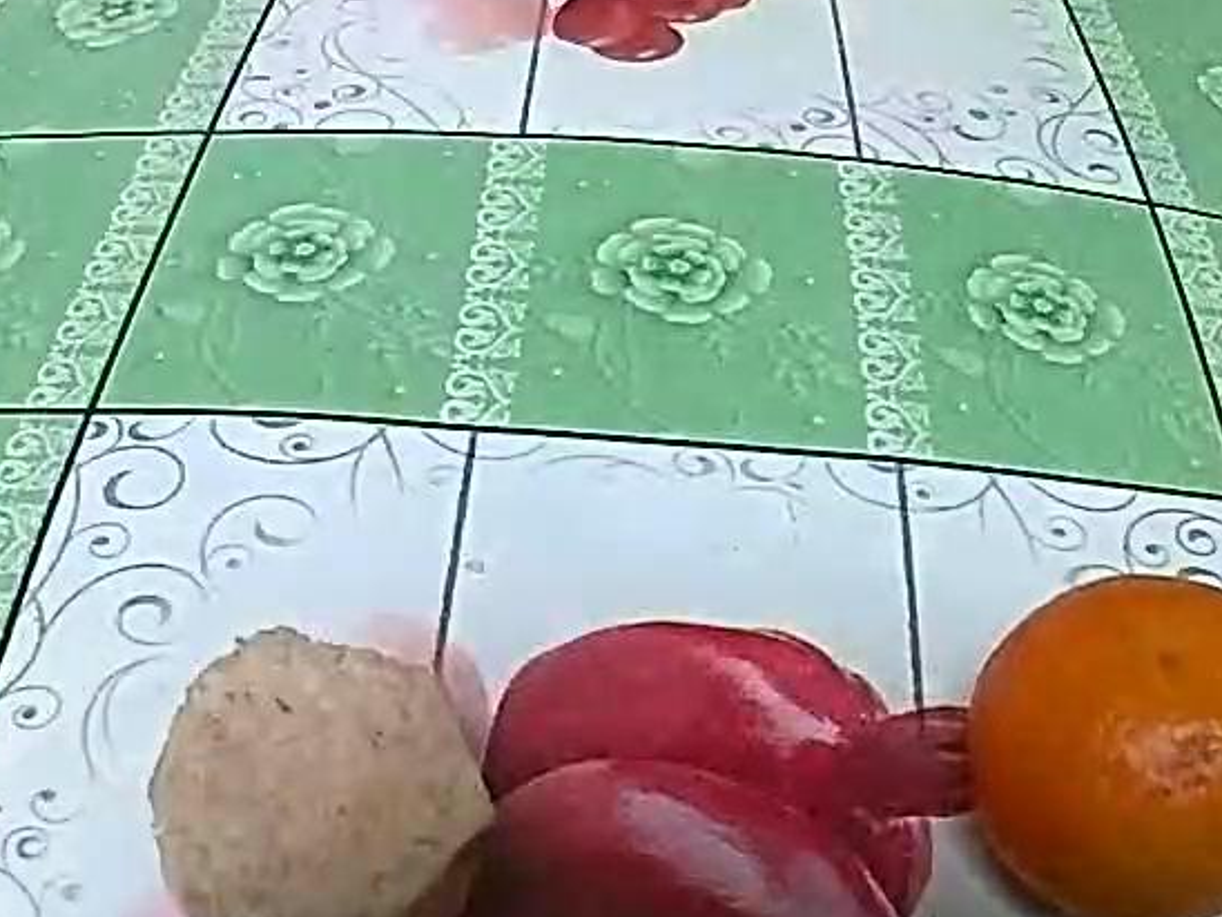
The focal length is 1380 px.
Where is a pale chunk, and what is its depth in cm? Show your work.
Position in the image: (317, 795)
Edges: (155, 773), (470, 871)
Span in the image = √((470 - 155)² + (871 - 773)²) = 330 px
True span ≈ 2.4 cm
Depth = focal length × true span / span in the image = 1380 × 2.4 / 330 = 10.0 cm
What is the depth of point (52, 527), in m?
0.143
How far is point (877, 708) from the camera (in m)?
0.130
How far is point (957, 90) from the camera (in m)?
0.194
